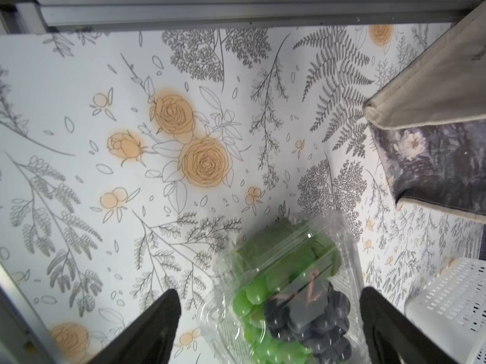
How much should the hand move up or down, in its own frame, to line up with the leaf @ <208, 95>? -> 7.1 centimeters up
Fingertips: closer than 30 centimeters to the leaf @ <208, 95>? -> yes
